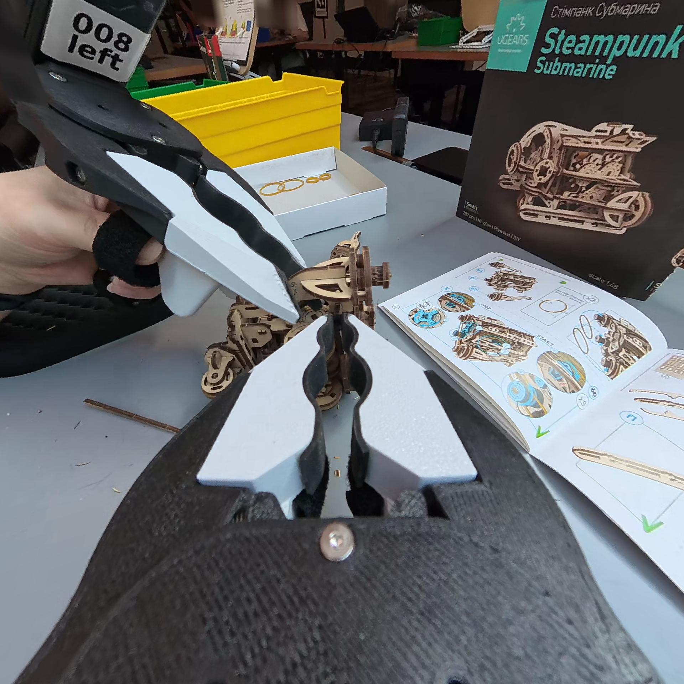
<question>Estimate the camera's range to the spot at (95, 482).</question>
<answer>17.7 cm</answer>
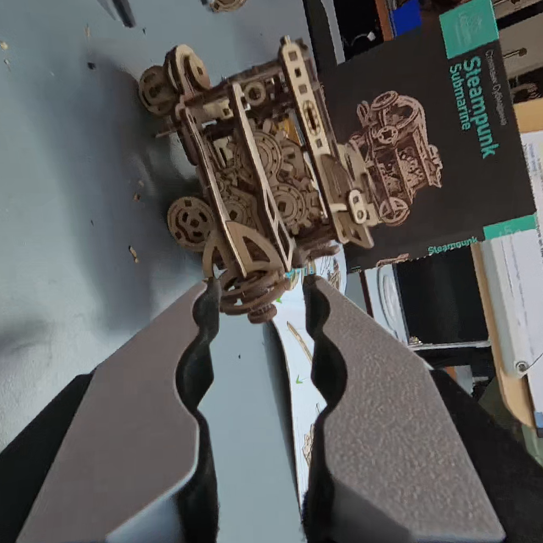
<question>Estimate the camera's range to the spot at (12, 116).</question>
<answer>15.2 cm</answer>
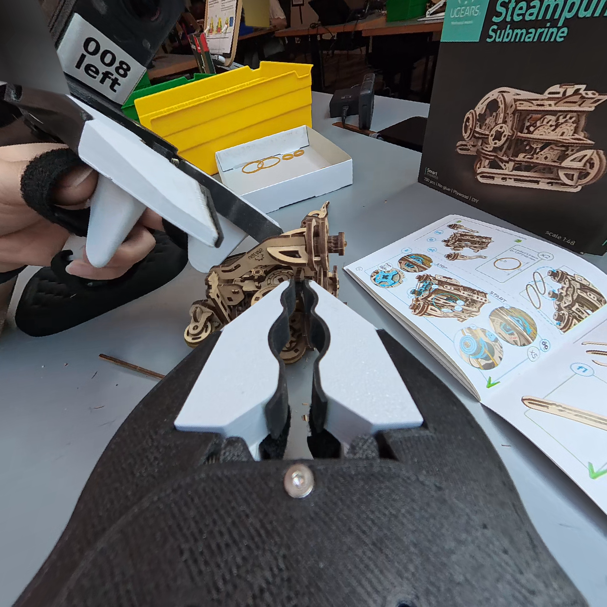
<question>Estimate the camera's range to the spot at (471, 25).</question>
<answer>20.9 cm</answer>
